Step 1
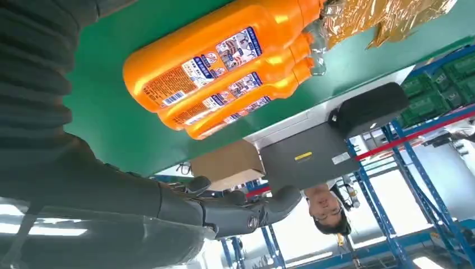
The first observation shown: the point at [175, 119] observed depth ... 39.9 cm
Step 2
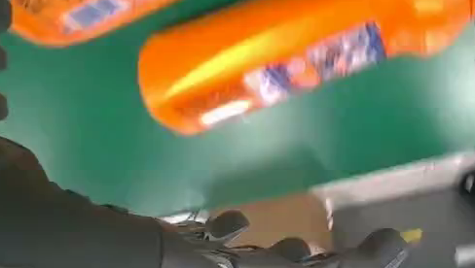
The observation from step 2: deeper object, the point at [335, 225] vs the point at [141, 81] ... the point at [335, 225]
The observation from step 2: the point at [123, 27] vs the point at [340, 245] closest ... the point at [123, 27]
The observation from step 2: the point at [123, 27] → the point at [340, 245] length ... 80.0 cm
